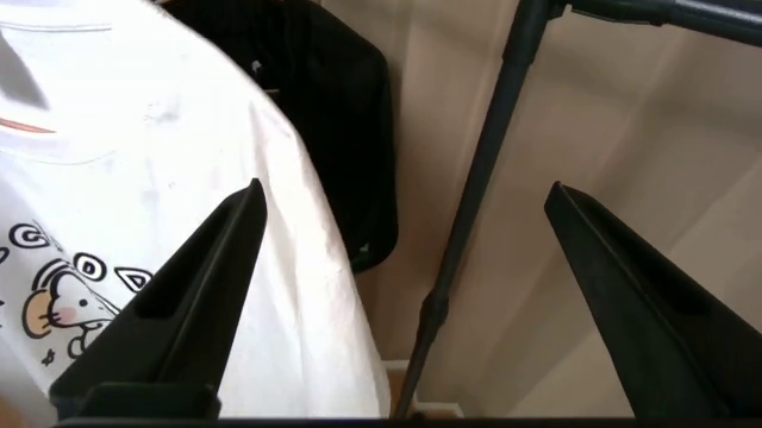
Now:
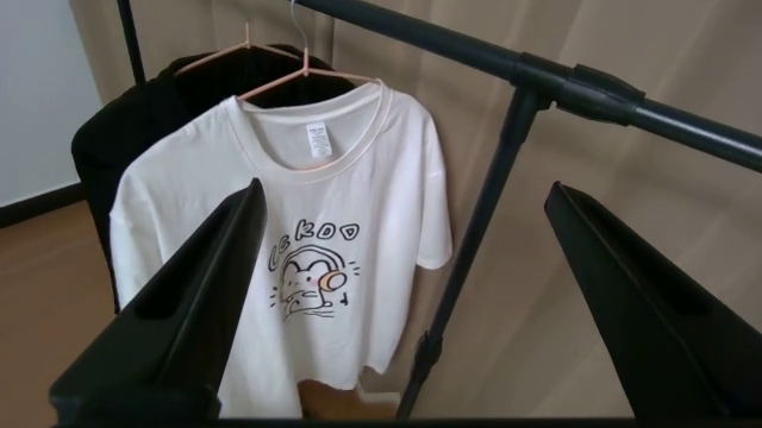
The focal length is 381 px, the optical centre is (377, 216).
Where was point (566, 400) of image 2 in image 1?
[582, 359]
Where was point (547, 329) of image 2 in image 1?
[562, 288]
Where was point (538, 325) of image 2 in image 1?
[553, 283]
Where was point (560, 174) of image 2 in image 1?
[576, 113]
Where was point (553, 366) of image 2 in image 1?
[568, 326]
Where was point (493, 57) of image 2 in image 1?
out of view
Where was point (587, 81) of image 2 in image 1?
out of view
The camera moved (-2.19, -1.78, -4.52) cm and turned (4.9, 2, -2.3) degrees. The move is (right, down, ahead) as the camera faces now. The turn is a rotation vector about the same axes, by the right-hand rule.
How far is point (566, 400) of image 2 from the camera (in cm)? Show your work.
Match in image 1: (582, 359)
Lens distortion: small
Corrected for the turn = (582, 359) rotated by (-4.9, -2, 2.3) degrees = (566, 403)
Shift in y = 403 − 400 = 3 px, too small to triangulate
Estimated depth ≈ 76.6 cm
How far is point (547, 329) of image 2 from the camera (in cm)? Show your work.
Match in image 1: (562, 288)
Lens distortion: small
Corrected for the turn = (562, 288) rotated by (-4.9, -2, 2.3) degrees = (546, 328)
Shift in x = 546 − 547 = -1 px, too small to triangulate
Estimated depth ≈ 69.2 cm
